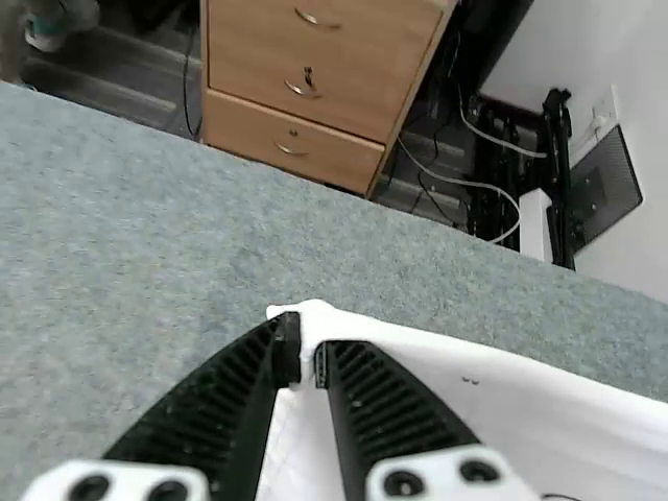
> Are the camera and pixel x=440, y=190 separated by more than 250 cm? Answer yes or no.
No
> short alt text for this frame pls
Black gripper fingers at a white sheet on a grey-green surface
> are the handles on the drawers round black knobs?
No, curved silver metal pulls
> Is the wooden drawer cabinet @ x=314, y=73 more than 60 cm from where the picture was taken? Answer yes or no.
Yes
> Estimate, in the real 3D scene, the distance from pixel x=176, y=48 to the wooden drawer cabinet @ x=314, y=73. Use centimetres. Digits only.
80.5
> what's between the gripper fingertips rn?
Edge of a white sheet, maybe cloth
